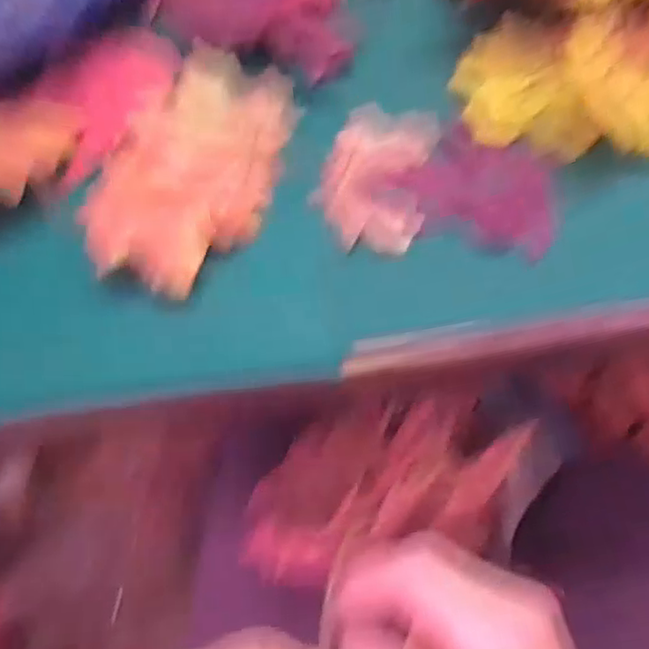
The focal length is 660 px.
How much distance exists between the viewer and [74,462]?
84.8 centimetres

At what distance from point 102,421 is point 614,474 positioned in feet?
2.002

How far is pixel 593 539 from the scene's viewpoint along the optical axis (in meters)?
0.575

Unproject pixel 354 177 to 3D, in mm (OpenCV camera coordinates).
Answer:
(16, -75, 340)

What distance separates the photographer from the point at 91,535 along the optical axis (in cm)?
86.6

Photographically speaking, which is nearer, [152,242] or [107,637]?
[152,242]

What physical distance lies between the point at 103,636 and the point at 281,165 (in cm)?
76.9

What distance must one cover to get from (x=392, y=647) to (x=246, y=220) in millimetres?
207

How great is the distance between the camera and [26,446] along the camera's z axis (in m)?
0.807

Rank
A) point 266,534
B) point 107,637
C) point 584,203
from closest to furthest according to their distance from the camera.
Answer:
1. point 584,203
2. point 266,534
3. point 107,637

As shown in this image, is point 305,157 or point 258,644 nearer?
point 258,644

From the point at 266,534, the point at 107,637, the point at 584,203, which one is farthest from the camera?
the point at 107,637

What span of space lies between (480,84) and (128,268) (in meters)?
0.214

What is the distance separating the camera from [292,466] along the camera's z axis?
0.445m

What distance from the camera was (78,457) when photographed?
2.791 feet

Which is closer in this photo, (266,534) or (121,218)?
(121,218)

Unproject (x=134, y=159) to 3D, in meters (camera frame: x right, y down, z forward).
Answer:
(-0.095, -0.083, 0.332)

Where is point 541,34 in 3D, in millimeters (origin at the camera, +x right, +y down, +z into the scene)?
(121, -161, 368)

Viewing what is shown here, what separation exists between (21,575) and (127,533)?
135mm

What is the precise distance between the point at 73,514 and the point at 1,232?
622 millimetres

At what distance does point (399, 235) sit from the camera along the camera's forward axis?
0.326 metres

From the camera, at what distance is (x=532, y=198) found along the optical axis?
32.9cm

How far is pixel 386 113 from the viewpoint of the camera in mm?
362
